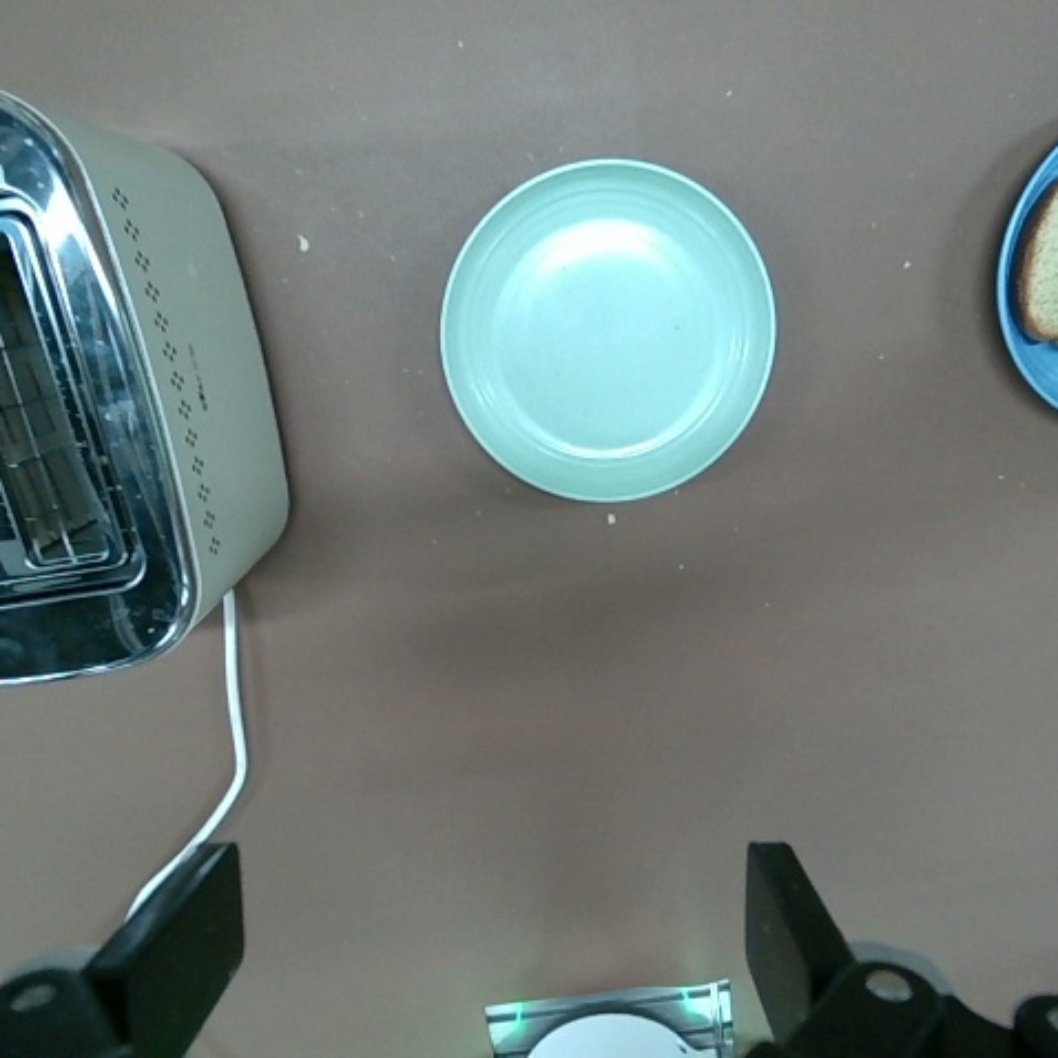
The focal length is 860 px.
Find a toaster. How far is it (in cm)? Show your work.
Pixel: (54, 251)
Opposite edges: (55, 116), (68, 675)
Size in the image = √((68 − 55)² + (675 − 116)²) = 559 px
Physical size ≈ 23.9 cm
Depth = focal length × physical size ÷ size in the image = 860 × 23.9 ÷ 559 = 36.8 cm
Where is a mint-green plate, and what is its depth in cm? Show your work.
Pixel: (612, 304)
Opposite edges: (488, 450), (727, 210)
Size in the image = √((727 − 488)² + (450 − 210)²) = 339 px
Physical size ≈ 19.7 cm
Depth = focal length × physical size ÷ size in the image = 860 × 19.7 ÷ 339 = 50.0 cm
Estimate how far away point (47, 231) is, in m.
0.34
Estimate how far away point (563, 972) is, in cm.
67.0
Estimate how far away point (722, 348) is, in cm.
52.3
